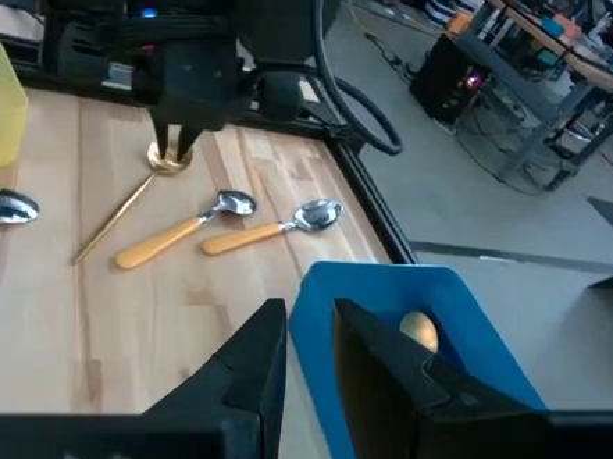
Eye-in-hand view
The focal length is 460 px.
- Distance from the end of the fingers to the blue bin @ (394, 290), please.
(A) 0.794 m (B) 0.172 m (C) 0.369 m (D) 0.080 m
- (C)
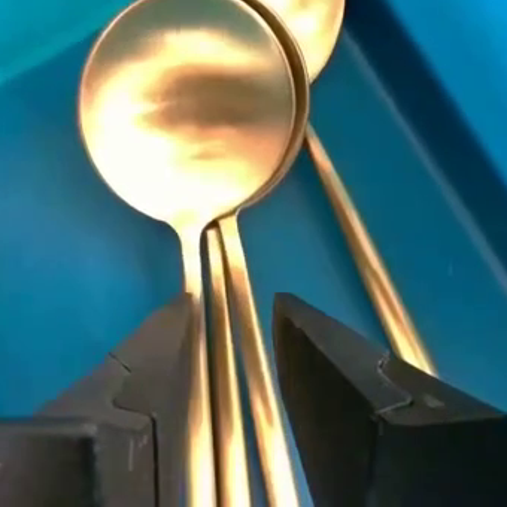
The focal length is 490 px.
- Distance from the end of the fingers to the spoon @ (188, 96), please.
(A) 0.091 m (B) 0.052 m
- (B)
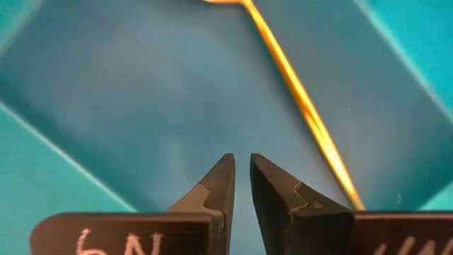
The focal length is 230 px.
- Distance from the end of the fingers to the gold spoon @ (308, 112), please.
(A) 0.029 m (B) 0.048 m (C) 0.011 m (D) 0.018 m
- (B)
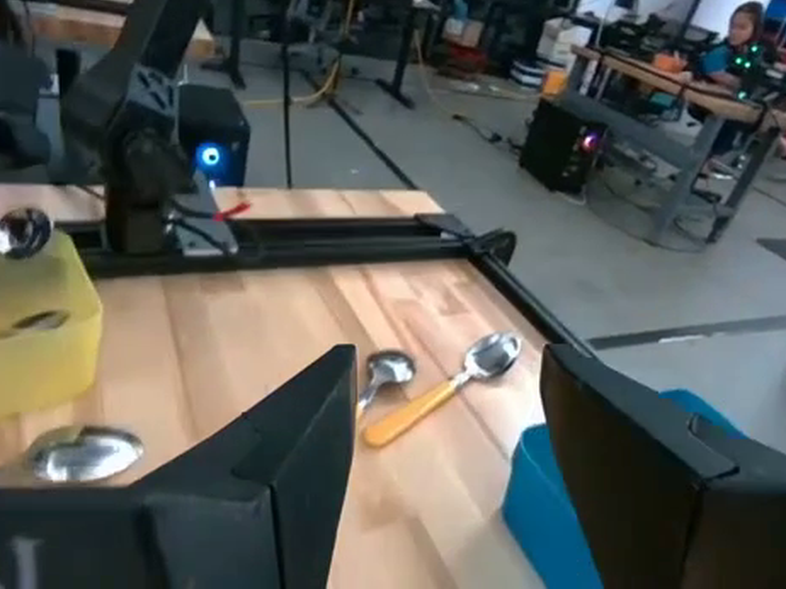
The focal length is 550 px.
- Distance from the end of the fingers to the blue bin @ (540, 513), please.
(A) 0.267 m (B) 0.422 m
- (A)
